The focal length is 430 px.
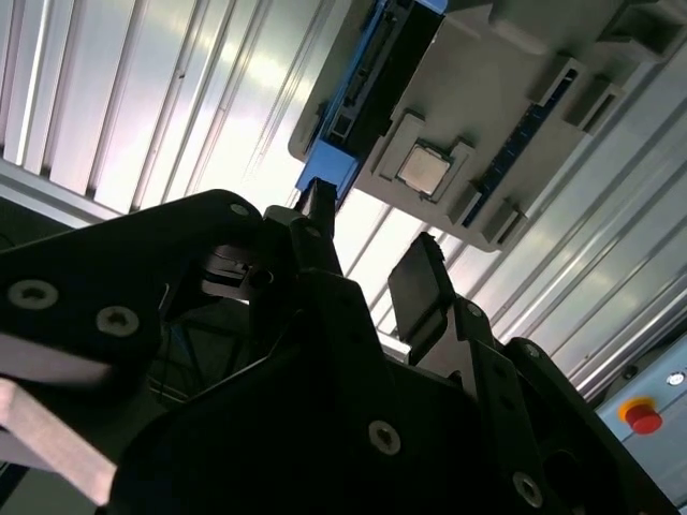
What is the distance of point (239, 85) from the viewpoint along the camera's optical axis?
33.2 centimetres

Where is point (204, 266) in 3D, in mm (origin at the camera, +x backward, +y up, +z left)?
(-105, -3, 34)

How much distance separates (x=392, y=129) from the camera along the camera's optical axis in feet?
1.098

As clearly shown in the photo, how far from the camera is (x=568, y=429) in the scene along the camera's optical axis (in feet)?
0.323

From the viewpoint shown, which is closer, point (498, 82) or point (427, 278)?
point (427, 278)

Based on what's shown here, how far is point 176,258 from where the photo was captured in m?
0.088

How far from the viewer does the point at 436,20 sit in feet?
0.560

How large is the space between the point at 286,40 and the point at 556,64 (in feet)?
0.649

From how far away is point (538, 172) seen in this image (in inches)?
13.79

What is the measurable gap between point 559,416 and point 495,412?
0.031 m

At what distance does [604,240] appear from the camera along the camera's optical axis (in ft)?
1.271

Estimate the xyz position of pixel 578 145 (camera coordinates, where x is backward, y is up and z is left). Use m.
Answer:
(-0.346, 0.090, -0.194)

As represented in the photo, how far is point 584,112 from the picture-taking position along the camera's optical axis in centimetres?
31.0

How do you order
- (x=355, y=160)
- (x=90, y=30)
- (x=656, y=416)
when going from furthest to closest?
(x=656, y=416) → (x=90, y=30) → (x=355, y=160)

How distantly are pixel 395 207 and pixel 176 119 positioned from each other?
0.196 meters

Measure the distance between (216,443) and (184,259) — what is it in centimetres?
4.1

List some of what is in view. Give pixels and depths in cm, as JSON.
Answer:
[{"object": "red button", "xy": [643, 417], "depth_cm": 41.2}, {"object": "disk", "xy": [370, 79], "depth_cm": 18.3}]

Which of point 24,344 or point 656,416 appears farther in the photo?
point 656,416
